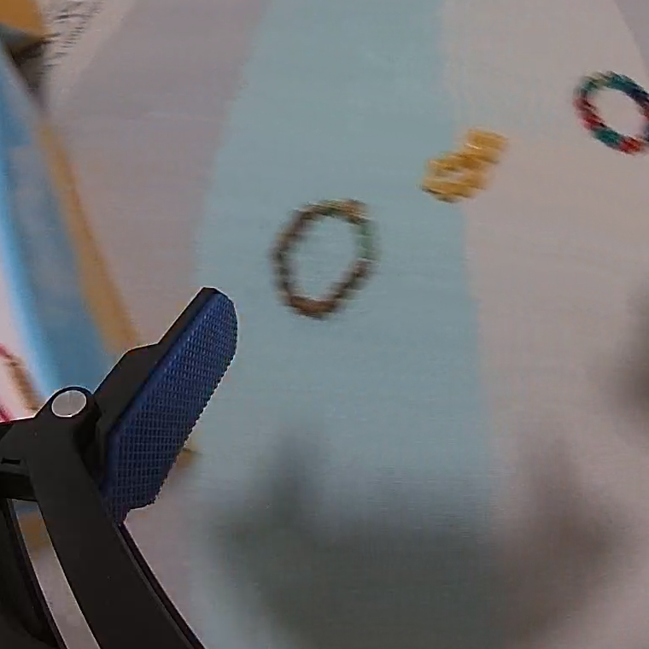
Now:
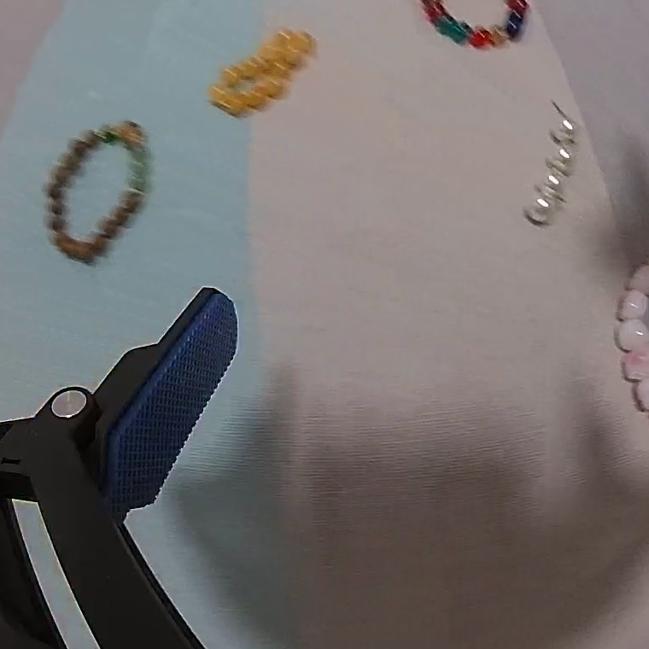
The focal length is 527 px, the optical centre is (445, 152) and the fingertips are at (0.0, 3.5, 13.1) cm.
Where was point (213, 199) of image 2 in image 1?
[436, 270]
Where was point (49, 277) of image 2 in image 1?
[279, 332]
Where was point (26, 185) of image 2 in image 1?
[244, 246]
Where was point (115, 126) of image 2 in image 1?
[337, 202]
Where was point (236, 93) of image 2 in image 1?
[445, 182]
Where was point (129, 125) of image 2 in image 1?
[351, 202]
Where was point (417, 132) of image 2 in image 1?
[591, 221]
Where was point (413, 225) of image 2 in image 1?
[595, 293]
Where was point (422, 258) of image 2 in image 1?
[602, 318]
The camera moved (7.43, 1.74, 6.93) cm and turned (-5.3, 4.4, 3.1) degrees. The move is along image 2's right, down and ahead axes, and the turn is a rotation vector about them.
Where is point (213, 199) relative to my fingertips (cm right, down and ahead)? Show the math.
Same point in image 1: (436, 270)
Lens distortion: too large to triangulate
Depth ~ 20.4 cm
Right of the camera ~ -9.7 cm
Down from the camera ~ 2.0 cm
From the fingertips = (right, down, depth) - fingertips = (-9.7, 2.0, 20.4) - (0.0, 3.5, 13.1) = (-9.7, -1.5, 7.3) cm
Between the fingers? no
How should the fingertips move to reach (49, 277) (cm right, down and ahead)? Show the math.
Same point in image 1: (279, 332)
Lens distortion: too large to triangulate
Depth ~ 17.6 cm
Right of the camera ~ -17.2 cm
Down from the camera ~ 5.5 cm
From the fingertips = (right, down, depth) - fingertips = (-17.2, 5.5, 17.6) - (0.0, 3.5, 13.1) = (-17.2, 2.0, 4.5) cm
Between the fingers? no
